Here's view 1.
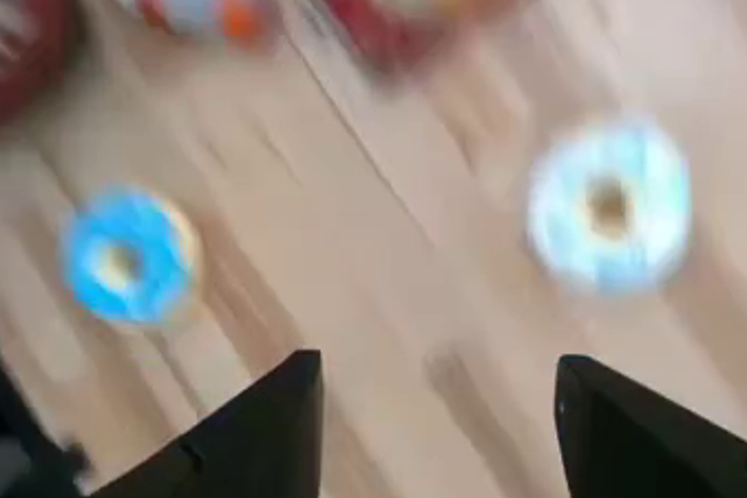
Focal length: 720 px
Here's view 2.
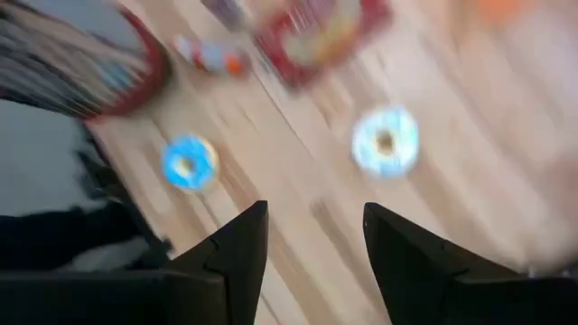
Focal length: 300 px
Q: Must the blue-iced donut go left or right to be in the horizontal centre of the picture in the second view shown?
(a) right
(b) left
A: (b)
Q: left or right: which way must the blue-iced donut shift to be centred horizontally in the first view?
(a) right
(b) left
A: (b)
